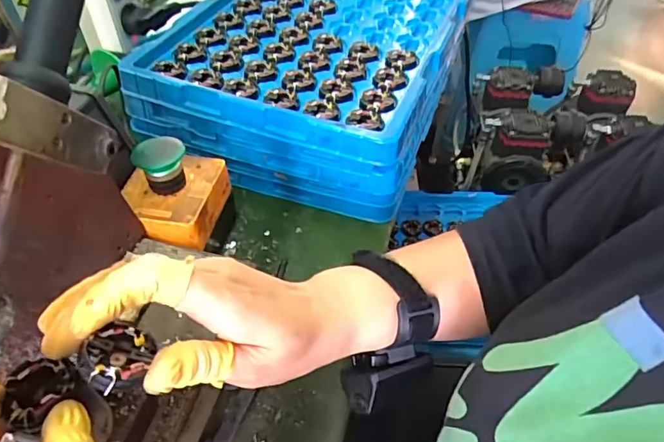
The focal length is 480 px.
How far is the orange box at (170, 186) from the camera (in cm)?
38.2
